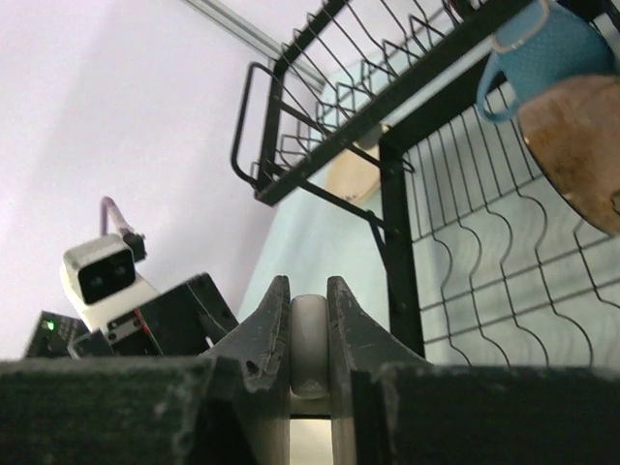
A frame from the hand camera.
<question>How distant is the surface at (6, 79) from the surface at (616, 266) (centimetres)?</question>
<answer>Going straight from the surface at (616, 266) to the surface at (6, 79) covers 87.6 cm.</answer>
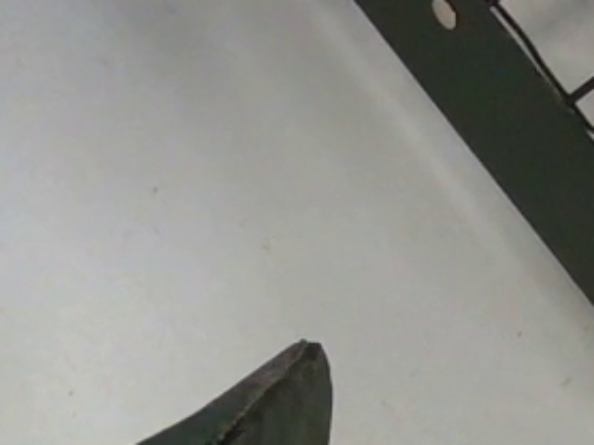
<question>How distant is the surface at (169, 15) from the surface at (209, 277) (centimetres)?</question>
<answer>Going straight from the surface at (209, 277) to the surface at (169, 15) covers 7.7 cm.</answer>
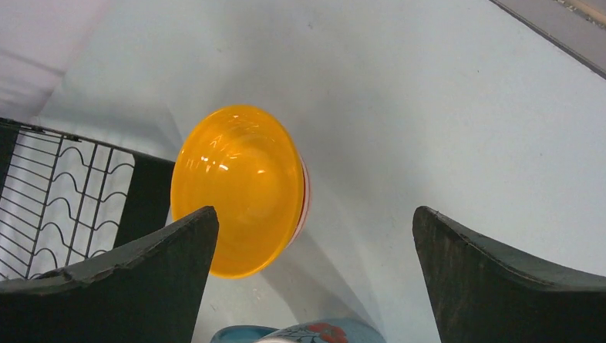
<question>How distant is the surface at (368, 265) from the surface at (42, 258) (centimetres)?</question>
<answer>Going straight from the surface at (42, 258) to the surface at (368, 265) covers 45.2 cm.</answer>
